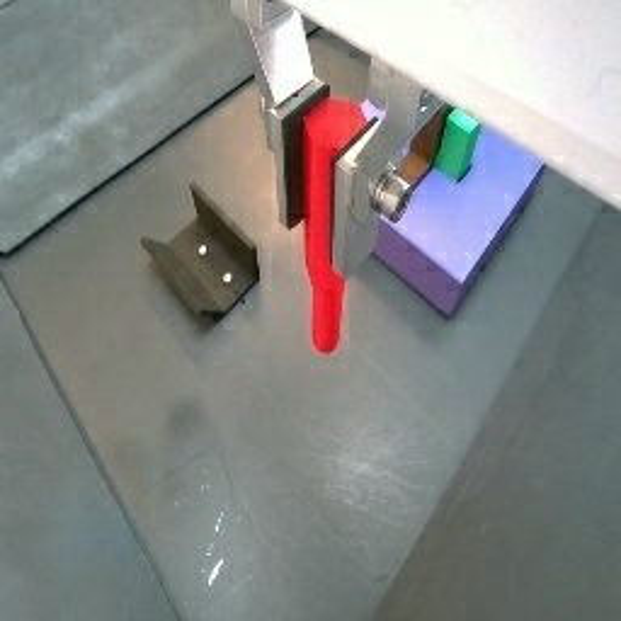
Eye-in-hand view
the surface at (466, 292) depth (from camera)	444 mm.
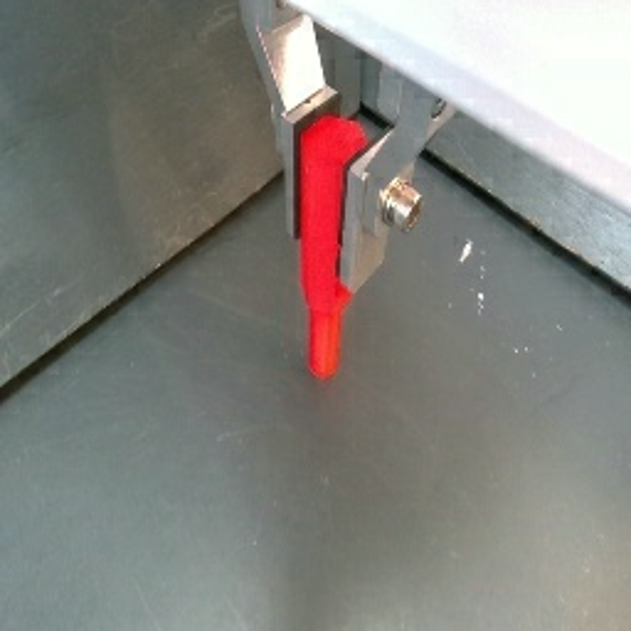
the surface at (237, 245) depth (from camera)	239 mm.
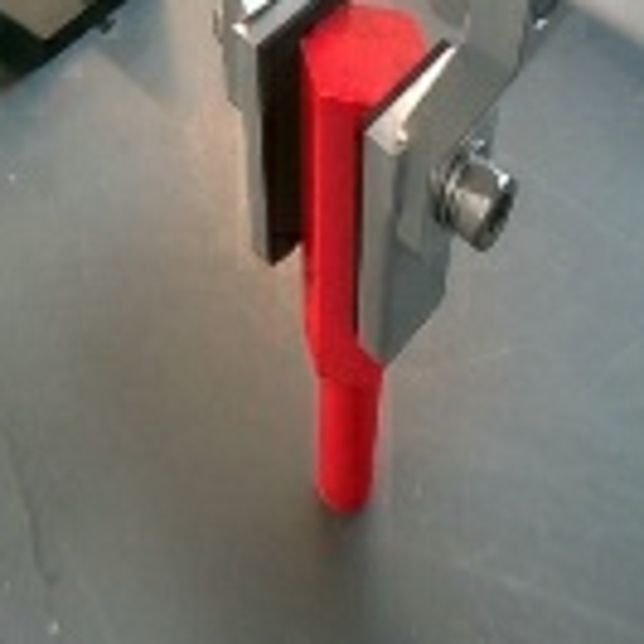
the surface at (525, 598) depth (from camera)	187 mm.
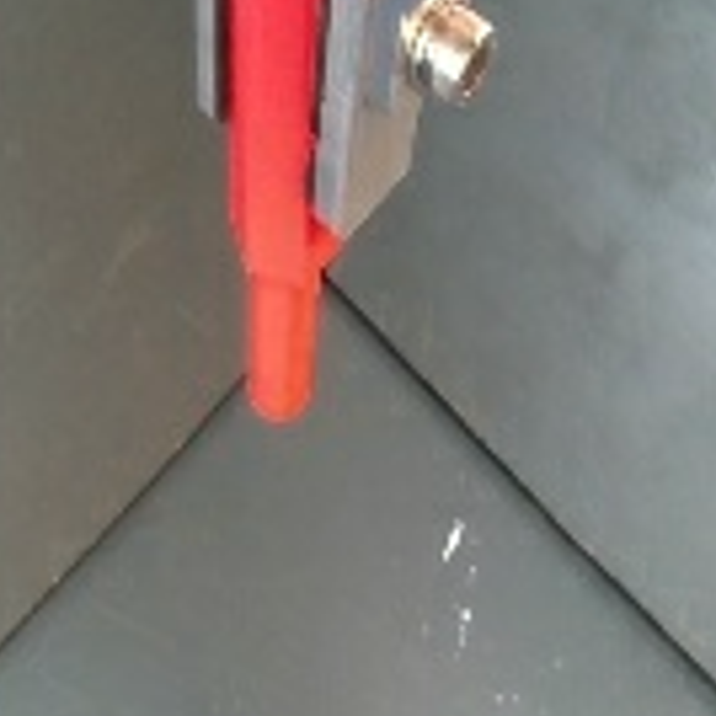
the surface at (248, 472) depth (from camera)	412 mm.
